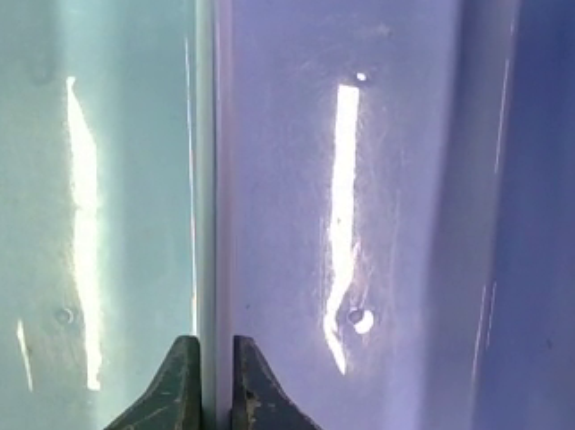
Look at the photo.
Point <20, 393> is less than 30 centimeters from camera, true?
Yes
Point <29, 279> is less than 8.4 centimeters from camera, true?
No
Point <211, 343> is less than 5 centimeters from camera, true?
No
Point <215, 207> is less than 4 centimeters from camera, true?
No
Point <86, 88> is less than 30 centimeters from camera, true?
Yes
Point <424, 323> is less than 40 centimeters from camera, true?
Yes
